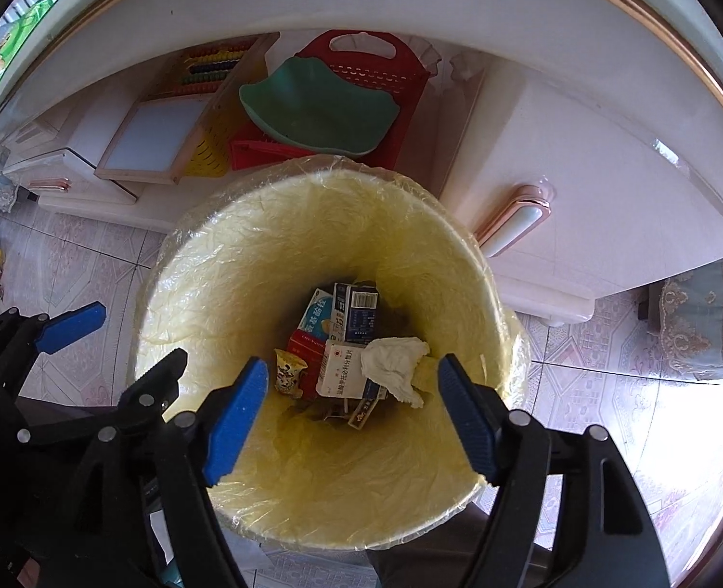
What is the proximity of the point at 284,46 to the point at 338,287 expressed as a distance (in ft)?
1.48

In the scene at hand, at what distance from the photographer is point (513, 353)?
149mm

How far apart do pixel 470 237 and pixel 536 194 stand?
0.06 meters

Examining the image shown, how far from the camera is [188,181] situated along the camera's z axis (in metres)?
0.39

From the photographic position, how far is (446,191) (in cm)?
20.1

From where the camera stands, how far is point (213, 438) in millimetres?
64

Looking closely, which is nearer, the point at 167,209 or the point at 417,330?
the point at 417,330

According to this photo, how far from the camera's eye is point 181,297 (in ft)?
0.63

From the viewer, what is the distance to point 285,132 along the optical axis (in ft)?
1.15

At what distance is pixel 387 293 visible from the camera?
32.9 cm

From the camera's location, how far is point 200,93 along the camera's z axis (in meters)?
0.30

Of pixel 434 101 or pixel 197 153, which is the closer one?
pixel 197 153

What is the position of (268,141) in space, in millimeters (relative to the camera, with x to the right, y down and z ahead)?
(-109, -178, 302)

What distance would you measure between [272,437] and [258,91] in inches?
15.68

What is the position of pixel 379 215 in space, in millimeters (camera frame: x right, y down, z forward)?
(12, -54, 198)

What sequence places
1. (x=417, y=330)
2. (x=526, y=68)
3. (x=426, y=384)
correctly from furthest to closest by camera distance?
(x=417, y=330) > (x=426, y=384) > (x=526, y=68)

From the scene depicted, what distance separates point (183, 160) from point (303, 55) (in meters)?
0.24

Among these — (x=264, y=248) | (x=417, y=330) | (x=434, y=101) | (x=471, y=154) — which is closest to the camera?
(x=471, y=154)

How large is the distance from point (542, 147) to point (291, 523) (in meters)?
0.27

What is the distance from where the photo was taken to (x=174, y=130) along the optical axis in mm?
281

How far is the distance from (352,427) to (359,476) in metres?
0.13

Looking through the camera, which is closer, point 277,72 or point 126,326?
point 277,72

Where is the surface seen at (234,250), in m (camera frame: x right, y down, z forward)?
(-0.098, -0.033, 0.212)
